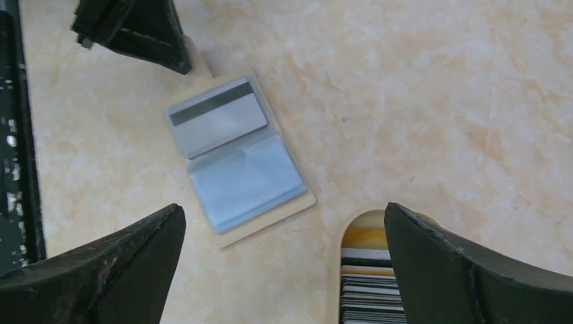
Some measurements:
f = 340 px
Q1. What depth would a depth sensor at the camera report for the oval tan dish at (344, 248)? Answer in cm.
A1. 30.2

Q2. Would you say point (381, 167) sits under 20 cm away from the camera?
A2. No.

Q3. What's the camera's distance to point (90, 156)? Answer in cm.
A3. 33.4

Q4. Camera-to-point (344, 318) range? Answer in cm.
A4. 28.0

